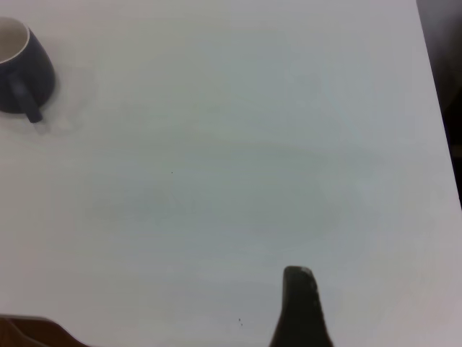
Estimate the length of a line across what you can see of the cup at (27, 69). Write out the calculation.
Actual size ~ 10.3 cm
Opposite edges: (27, 27), (27, 116)
Apparent size = 116 - 27 = 89 px
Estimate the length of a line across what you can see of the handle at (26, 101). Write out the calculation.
Actual size ~ 6.0 cm
Opposite edges: (12, 75), (37, 121)
Apparent size = sqrt((37 - 12)**2 + (121 - 75)**2) = 52 px
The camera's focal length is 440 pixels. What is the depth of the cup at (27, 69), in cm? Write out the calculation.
Depth = focal length * actual size / apparent size = 440 * 10.3 / 89 = 50.9 cm
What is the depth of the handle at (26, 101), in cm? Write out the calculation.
Depth = focal length * actual size / apparent size = 440 * 6.0 / 52 = 50.8 cm
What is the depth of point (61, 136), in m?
0.557
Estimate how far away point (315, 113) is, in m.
0.582
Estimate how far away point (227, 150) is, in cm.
55.2
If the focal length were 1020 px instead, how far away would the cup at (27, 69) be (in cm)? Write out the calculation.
Depth = focal length * actual size / apparent size = 1020 * 10.3 / 89 = 118.0 cm
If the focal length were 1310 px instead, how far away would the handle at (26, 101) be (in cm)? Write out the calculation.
Depth = focal length * actual size / apparent size = 1310 * 6.0 / 52 = 151.2 cm
